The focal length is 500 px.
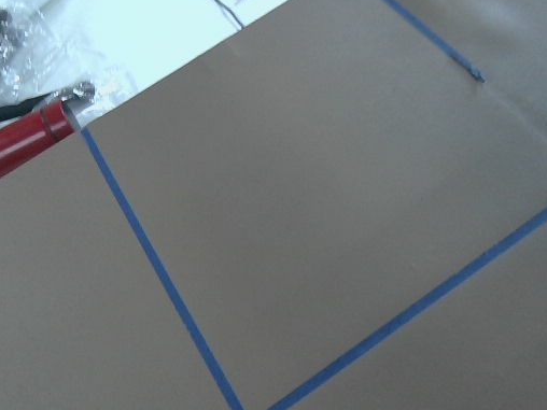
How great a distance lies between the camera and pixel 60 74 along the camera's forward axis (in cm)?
79.2

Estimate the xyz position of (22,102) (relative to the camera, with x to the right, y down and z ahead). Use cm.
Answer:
(-38.5, -15.7, 75.4)

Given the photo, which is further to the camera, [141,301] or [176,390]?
[141,301]

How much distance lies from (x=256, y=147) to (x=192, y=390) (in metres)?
0.261

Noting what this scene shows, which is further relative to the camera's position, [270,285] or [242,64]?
[242,64]

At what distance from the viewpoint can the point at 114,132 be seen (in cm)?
59.5

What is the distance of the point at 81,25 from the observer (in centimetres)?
83.7

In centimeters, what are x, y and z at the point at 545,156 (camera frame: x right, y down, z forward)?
(27.0, -4.8, 50.5)

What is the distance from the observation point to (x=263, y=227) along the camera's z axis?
514 mm

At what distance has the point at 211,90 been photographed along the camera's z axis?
60.2 centimetres

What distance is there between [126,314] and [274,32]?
381mm

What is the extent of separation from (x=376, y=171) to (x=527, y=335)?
0.204 meters

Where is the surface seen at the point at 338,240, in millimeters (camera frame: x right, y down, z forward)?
(64, 35, 497)

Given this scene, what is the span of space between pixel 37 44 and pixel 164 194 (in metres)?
0.449

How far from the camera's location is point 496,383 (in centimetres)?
42.1

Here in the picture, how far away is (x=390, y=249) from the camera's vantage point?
485mm

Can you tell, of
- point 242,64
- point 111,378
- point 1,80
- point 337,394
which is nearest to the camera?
point 337,394

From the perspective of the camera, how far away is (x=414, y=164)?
20.55 inches

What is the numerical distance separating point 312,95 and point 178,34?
32.7 centimetres

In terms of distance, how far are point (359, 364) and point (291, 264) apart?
0.112 metres

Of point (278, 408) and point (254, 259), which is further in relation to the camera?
point (254, 259)

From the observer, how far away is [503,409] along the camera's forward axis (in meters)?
0.412

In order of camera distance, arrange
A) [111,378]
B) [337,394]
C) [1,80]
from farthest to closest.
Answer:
[1,80] > [111,378] > [337,394]
